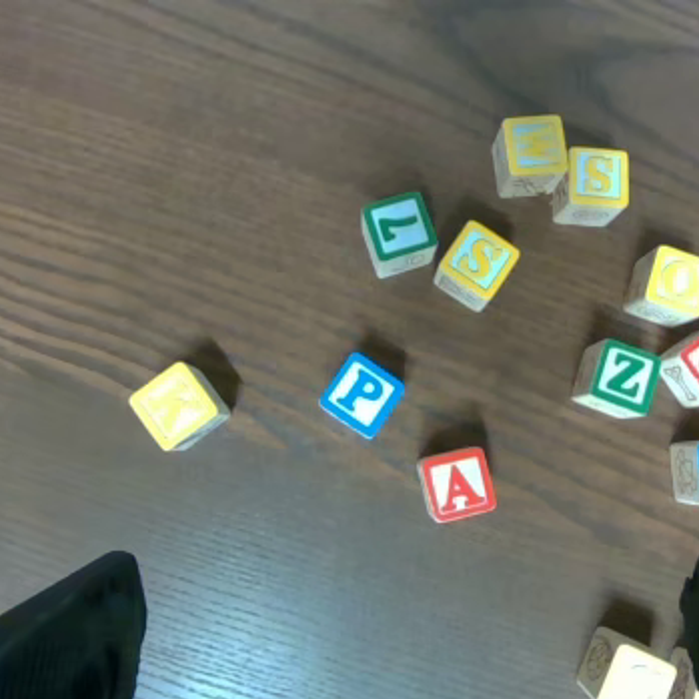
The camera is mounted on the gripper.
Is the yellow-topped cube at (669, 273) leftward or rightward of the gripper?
Confirmed: right.
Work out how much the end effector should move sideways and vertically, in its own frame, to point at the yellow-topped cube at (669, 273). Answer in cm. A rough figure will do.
Shift 13cm to the right and 3cm down.
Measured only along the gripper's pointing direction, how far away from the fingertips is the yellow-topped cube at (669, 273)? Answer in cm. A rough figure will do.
Something like 24cm.
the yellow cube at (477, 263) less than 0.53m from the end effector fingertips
Yes
